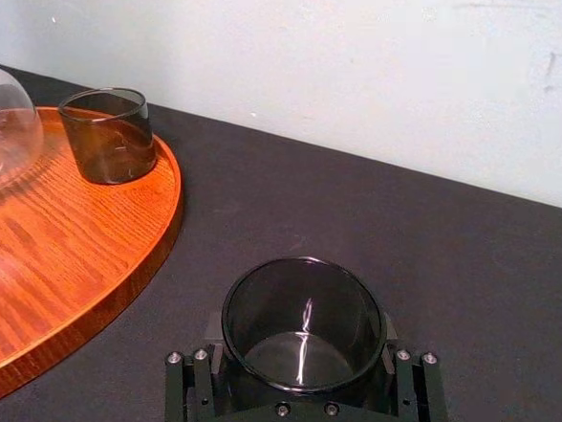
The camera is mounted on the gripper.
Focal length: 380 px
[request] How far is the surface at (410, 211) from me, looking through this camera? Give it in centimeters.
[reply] ~30.6 centimeters
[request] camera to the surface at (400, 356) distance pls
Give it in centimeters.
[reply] ~15.0 centimeters
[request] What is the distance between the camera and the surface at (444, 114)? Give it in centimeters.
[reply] ~33.0 centimeters
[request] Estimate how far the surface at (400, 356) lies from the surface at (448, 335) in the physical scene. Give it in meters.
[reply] ~0.080 meters
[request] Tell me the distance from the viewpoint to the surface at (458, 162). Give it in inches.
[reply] ~13.6 inches
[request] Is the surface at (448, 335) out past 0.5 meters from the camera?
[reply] no
